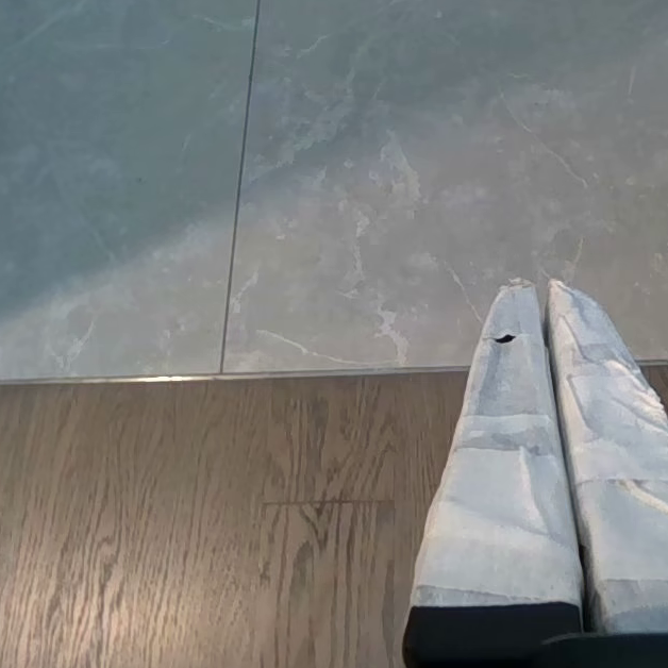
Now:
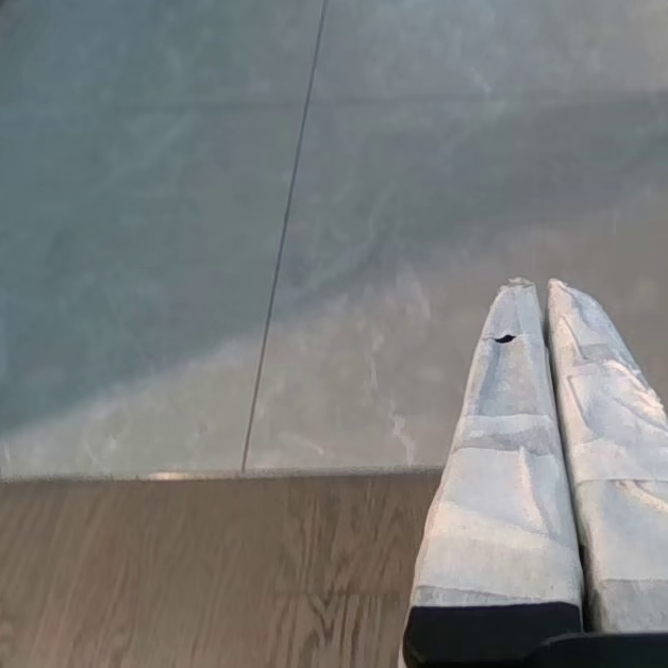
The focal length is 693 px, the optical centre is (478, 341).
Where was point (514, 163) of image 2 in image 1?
[515, 4]
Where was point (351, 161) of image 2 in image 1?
[323, 3]
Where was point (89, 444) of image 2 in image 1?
[52, 344]
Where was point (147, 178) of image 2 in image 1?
[85, 26]
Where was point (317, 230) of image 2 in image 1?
[287, 91]
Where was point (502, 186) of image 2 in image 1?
[501, 34]
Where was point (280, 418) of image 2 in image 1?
[258, 314]
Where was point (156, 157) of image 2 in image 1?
[94, 0]
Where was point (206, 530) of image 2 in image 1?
[187, 437]
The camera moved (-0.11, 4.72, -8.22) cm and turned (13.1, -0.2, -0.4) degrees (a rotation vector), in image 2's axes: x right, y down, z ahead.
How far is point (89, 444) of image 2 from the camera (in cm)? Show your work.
Match in image 1: (52, 344)
Lens distortion: small
Without the rotation = (52, 344) rotated by (-13.1, 0.2, 0.4) degrees = (43, 502)
Parallax in y = 502 - 444 = 58 px
Pixels from centre = 502 - 341 = 161 px
Depth = (focal length · move down - pixels from centre · move ahead) / parallax = (693 · 4.72 - 161 · (-8.22)) / 58 = (3270.96 - (-1323.42)) / 58 = 4594.38 / 58 = 79.2 cm
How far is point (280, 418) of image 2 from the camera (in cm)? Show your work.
Match in image 1: (258, 314)
Lens distortion: small
Without the rotation = (258, 314) rotated by (-13.1, 0.2, 0.4) degrees = (257, 472)
Parallax in y = 472 - 418 = 54 px
Pixels from centre = 472 - 341 = 131 px
Depth = (focal length · move down - pixels from centre · move ahead) / parallax = (693 · 4.72 - 131 · (-8.22)) / 54 = (3270.96 - (-1076.82)) / 54 = 4347.78 / 54 = 80.5 cm
